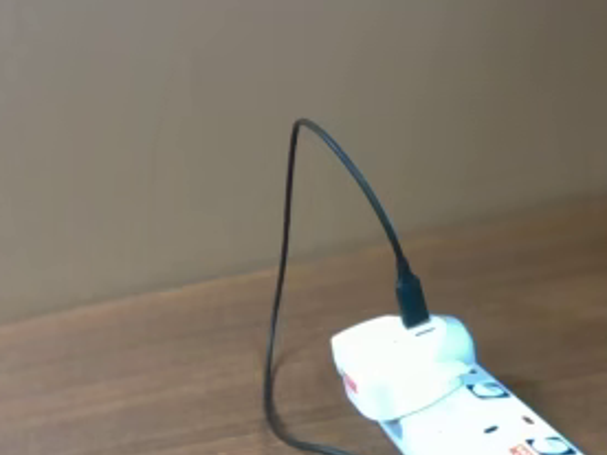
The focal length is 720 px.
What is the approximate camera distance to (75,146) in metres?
0.60

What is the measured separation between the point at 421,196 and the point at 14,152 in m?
0.35

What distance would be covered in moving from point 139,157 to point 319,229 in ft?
0.55

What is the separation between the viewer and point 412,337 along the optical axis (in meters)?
0.37

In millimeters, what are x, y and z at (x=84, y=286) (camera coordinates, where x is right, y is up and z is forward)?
(-197, -54, 643)

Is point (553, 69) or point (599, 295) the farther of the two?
point (553, 69)

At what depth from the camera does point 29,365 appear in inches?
21.97

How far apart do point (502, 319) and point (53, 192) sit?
38.2cm

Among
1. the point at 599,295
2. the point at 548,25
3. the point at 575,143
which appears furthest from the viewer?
the point at 575,143

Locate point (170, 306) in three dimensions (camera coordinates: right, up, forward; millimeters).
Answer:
(-113, -68, 606)

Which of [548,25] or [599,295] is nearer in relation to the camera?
[599,295]

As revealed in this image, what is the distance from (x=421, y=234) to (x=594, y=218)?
0.14 m

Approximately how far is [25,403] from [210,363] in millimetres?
137

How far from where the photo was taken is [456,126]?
2.002ft

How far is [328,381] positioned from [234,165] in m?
0.23

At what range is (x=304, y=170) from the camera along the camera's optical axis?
24.26 inches

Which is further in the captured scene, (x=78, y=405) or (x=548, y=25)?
(x=548, y=25)

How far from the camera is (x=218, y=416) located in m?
0.44

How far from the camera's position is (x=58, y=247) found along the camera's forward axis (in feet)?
2.06

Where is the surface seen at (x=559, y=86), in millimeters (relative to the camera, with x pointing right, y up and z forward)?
(216, 118, 603)

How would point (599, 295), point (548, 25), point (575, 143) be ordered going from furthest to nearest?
1. point (575, 143)
2. point (548, 25)
3. point (599, 295)

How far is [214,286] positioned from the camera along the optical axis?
0.62 m

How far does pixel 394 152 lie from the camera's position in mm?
615
